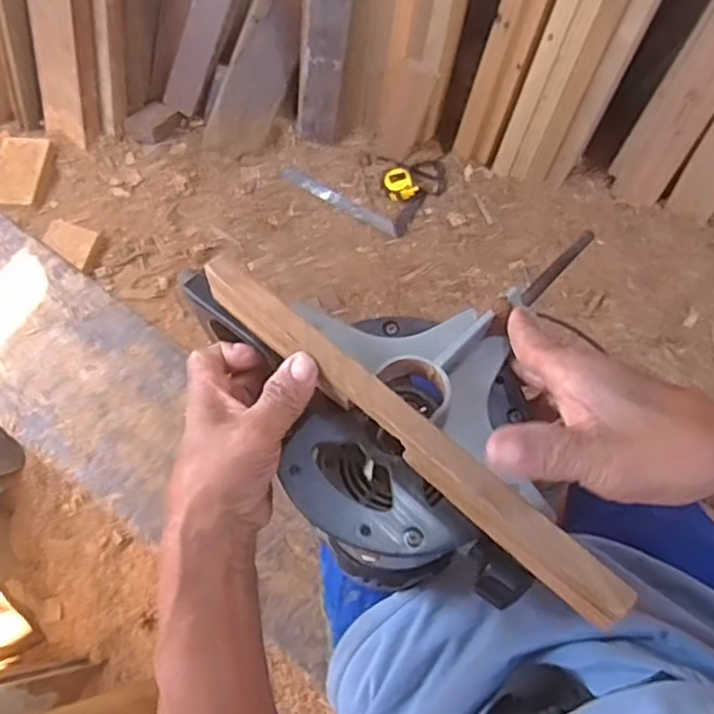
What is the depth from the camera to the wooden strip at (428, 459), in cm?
39.2
